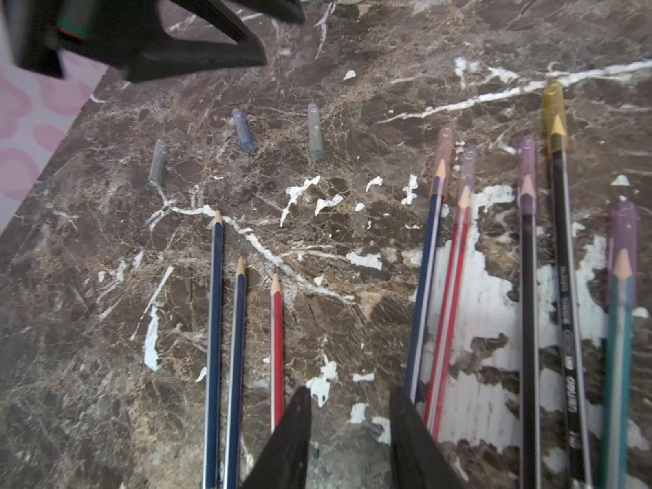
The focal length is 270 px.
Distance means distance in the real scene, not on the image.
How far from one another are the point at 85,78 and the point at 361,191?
19.95 inches

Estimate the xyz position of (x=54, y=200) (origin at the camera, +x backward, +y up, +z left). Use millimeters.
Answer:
(-322, 45, 294)

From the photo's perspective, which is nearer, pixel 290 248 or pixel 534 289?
pixel 534 289

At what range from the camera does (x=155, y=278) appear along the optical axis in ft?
0.74

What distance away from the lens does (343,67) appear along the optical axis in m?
0.23

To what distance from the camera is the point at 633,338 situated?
0.353ft

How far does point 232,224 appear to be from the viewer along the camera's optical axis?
21.5 cm

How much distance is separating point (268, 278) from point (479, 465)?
0.475 ft

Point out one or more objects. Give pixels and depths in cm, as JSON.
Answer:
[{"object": "gold cap", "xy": [555, 114], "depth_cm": 14.6}, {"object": "marble tabletop", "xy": [86, 339], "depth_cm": 22.9}]

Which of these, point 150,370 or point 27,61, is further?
point 150,370

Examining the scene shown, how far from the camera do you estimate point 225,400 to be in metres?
0.17

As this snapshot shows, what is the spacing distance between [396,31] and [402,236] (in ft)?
0.56

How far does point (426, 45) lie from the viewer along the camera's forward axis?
8.11 inches

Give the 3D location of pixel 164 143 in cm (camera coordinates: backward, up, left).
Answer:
(-27.9, 9.1, 15.5)

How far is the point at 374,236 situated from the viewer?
0.17m

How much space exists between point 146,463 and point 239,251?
0.13m

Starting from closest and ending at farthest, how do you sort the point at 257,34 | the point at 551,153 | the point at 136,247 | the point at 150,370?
the point at 551,153
the point at 150,370
the point at 136,247
the point at 257,34

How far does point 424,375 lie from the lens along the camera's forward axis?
133 mm
